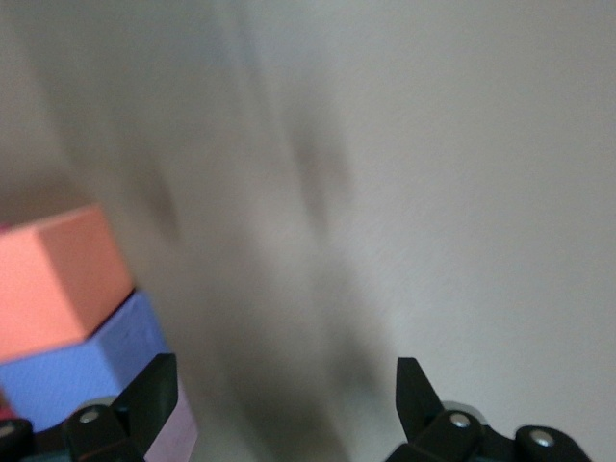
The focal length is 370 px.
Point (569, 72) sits 0.22 m from the camera.
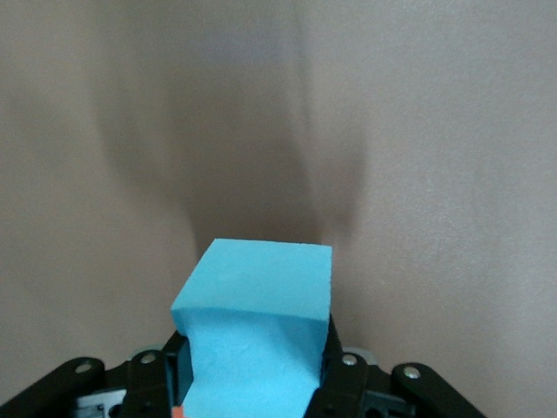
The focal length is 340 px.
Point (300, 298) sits 0.12 m from the camera.
